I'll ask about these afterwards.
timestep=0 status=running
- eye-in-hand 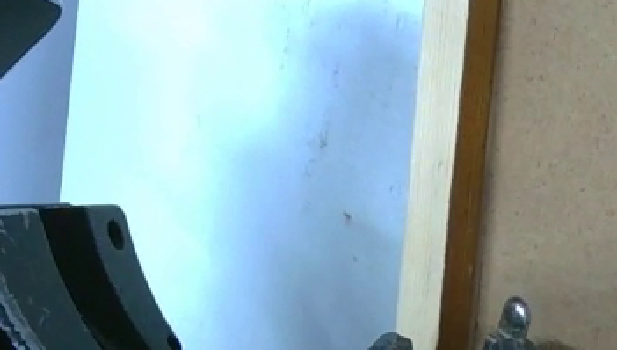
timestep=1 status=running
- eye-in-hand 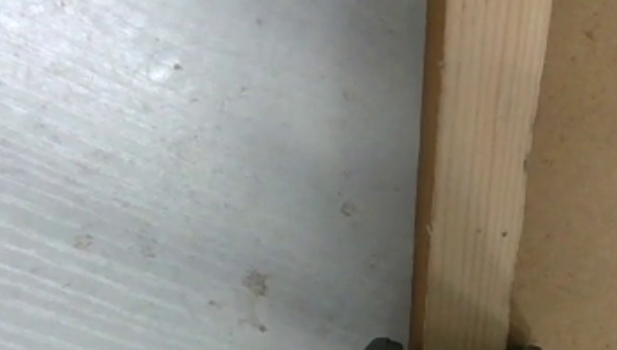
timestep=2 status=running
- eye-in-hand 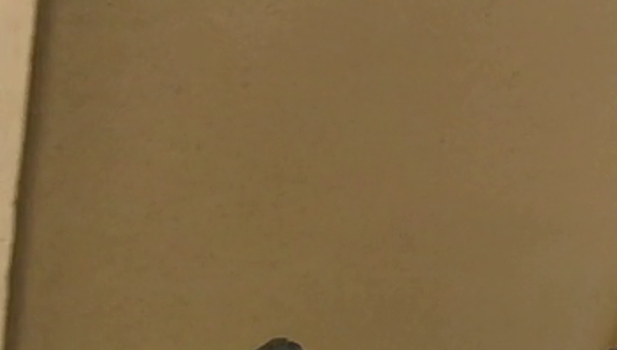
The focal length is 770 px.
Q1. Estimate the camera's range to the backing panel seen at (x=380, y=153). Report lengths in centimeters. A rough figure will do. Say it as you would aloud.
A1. thirty centimetres

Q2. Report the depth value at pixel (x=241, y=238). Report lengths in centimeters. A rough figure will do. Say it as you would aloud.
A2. twenty-nine centimetres

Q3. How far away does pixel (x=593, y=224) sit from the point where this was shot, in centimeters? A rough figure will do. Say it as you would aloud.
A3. thirty-six centimetres

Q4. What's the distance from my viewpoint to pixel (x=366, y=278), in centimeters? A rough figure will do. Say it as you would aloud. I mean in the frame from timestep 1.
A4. fifteen centimetres

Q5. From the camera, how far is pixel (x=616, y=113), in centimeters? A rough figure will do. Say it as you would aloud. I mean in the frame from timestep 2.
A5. thirty-four centimetres

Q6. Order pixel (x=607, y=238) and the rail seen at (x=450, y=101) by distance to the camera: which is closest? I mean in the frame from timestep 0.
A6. pixel (x=607, y=238)

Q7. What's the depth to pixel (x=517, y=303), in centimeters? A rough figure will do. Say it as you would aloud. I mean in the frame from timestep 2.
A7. thirty-six centimetres

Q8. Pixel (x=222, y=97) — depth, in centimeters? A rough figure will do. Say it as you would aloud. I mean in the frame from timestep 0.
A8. thirty centimetres

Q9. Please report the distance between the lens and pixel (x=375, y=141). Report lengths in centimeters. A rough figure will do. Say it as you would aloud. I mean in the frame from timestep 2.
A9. thirty centimetres

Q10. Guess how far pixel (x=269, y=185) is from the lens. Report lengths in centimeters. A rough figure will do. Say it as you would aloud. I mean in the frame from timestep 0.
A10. twenty-six centimetres

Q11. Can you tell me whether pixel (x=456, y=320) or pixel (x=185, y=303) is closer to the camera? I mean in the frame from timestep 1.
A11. pixel (x=456, y=320)

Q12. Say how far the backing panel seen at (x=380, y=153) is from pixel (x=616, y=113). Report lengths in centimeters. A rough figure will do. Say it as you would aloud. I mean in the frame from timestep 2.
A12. twelve centimetres

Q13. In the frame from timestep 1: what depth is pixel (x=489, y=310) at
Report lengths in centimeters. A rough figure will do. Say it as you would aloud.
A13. thirteen centimetres

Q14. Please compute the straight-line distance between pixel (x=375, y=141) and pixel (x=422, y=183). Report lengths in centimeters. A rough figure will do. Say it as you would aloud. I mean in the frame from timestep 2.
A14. three centimetres

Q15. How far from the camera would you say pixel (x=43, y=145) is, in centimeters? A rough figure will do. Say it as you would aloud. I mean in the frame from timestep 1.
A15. fourteen centimetres

